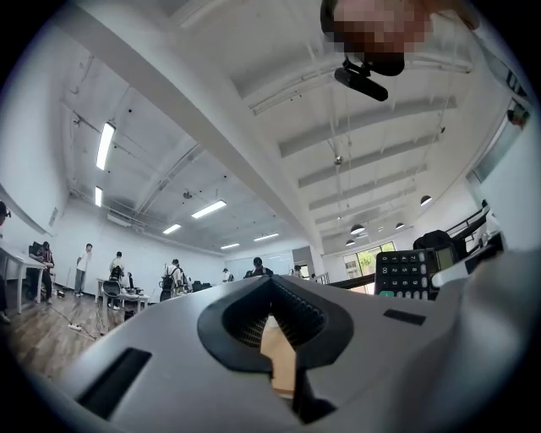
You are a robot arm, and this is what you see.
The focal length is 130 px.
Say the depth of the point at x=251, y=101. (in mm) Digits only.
1638
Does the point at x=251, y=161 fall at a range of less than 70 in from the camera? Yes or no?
yes
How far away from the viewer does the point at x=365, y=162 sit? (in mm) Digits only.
3242
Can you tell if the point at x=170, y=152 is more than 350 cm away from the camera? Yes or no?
no
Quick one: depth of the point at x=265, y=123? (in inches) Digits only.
88.2
